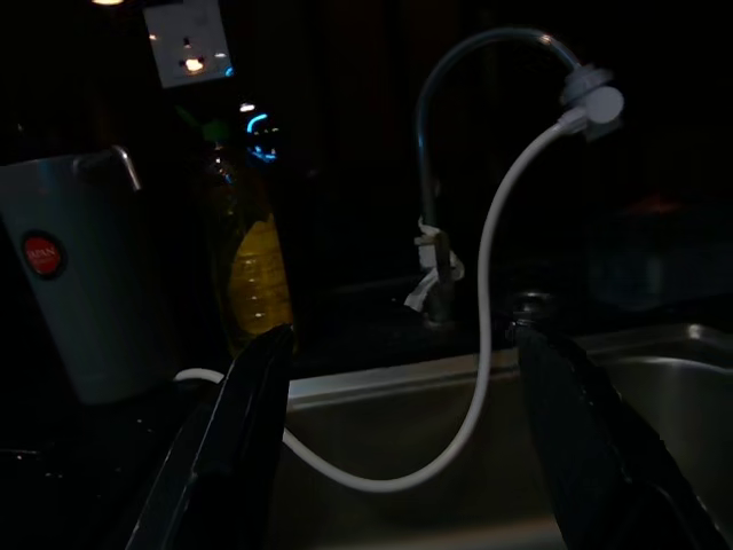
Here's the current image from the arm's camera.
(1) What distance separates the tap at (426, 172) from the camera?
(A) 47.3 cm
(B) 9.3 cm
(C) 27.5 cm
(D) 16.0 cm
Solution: A
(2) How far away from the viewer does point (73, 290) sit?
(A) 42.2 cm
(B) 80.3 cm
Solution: A
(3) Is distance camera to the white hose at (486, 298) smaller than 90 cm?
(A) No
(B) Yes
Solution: B
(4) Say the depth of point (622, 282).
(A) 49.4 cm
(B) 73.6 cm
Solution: A
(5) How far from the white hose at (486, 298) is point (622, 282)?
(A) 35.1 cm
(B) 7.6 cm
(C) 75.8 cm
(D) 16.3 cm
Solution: D
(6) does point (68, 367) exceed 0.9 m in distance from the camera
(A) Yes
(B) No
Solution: B
